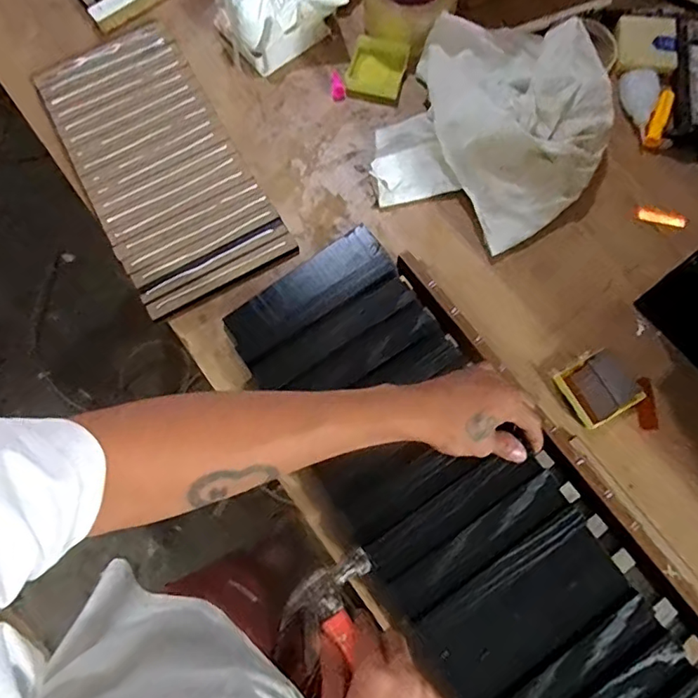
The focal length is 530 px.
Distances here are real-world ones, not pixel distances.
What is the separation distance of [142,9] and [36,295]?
1160 mm

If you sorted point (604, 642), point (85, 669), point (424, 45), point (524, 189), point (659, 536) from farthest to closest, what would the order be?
point (424, 45)
point (524, 189)
point (659, 536)
point (604, 642)
point (85, 669)

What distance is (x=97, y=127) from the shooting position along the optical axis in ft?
2.11

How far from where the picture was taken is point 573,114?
22.31 inches

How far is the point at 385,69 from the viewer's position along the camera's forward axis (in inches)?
25.79

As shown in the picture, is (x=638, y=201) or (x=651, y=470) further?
(x=638, y=201)

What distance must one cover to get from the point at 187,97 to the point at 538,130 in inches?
16.52

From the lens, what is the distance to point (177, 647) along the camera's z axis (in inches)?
17.62

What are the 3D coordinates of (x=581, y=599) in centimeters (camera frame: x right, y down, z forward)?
(20.3, 21.8, 46.1)

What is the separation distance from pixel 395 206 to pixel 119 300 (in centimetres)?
119.6

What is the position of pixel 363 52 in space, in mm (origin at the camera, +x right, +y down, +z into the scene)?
(18, -371, 662)

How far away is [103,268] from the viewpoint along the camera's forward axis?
1590 millimetres

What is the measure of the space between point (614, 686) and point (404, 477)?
0.24 metres

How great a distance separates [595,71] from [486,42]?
0.13 meters

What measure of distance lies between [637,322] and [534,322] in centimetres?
10.8

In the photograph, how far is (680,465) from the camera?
1.737 feet

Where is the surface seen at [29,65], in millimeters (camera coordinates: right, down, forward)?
(-404, -358, 669)

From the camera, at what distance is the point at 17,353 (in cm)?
152.6

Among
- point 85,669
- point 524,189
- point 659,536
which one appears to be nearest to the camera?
point 85,669

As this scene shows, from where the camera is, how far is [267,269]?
23.06 inches

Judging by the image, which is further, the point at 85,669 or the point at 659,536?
the point at 659,536

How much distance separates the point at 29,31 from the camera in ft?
2.26

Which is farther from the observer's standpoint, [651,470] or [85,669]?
[651,470]
